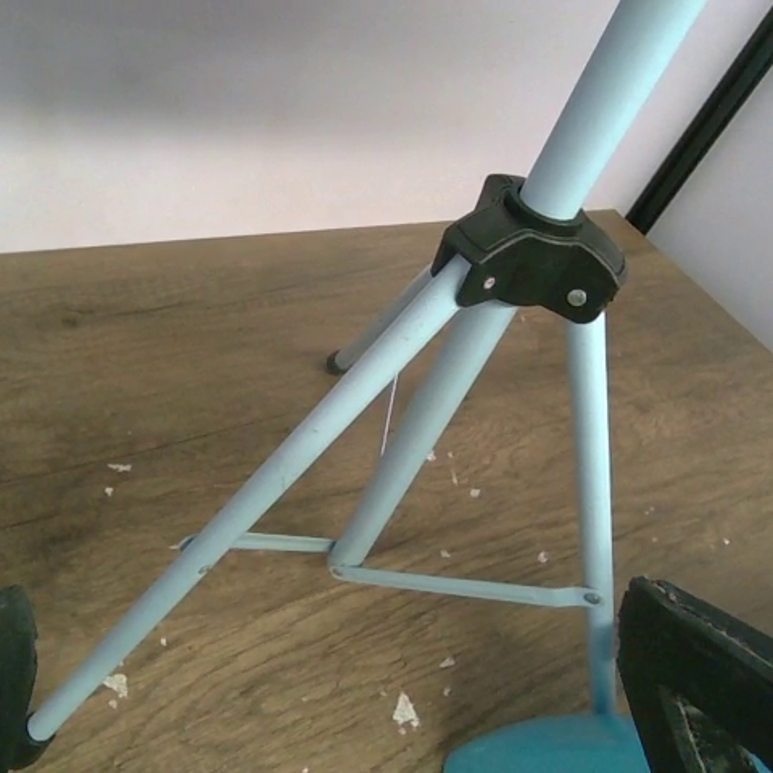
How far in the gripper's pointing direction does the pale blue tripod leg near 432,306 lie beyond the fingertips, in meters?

Approximately 0.124 m.

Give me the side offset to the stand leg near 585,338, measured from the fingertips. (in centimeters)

8.9 cm to the right.

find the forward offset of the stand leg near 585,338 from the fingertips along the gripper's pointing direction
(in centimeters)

Approximately 13.2 cm.

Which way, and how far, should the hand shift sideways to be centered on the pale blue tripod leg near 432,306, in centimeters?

3.5 cm to the right.

